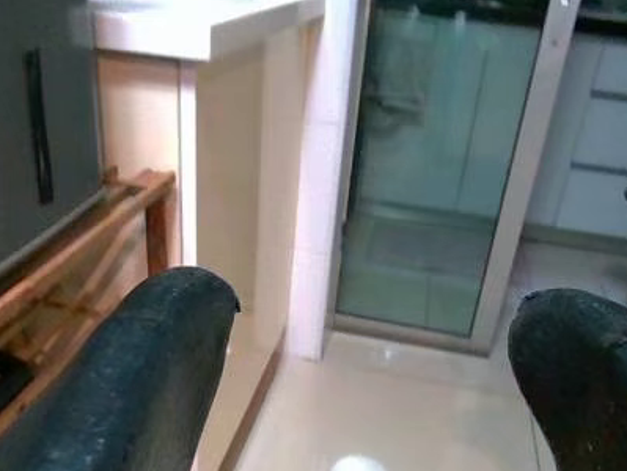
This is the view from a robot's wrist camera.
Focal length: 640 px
Q1. what is distance of pixel x=69, y=22 to the camera
A1. Around 49.1 centimeters

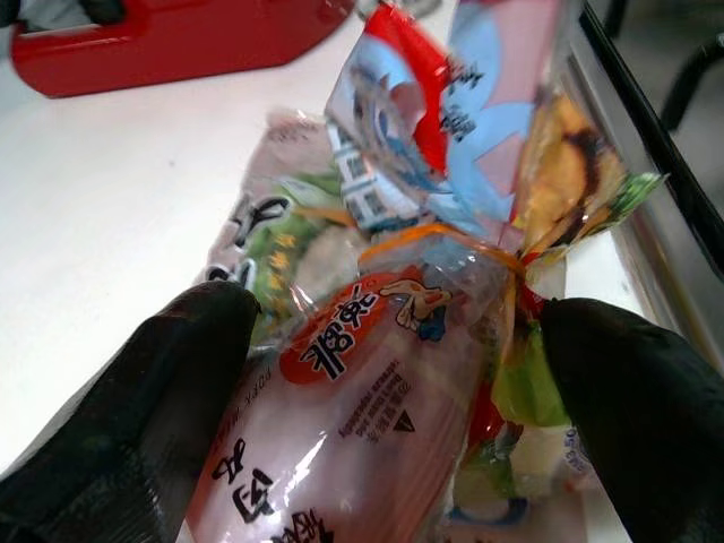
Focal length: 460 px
Q2. what is distance of the food packets seen at x=373, y=372 to the camera
A2. Around 8.6 centimeters

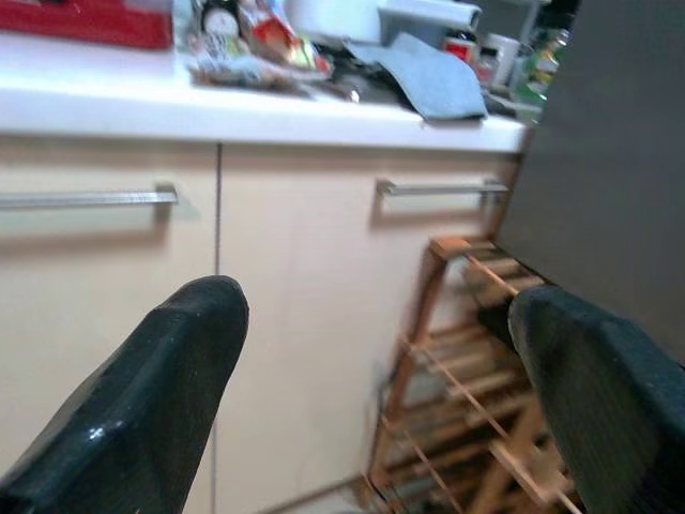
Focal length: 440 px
Q3. what is distance of pixel x=248, y=92 to the camera
A3. Around 44.6 centimeters

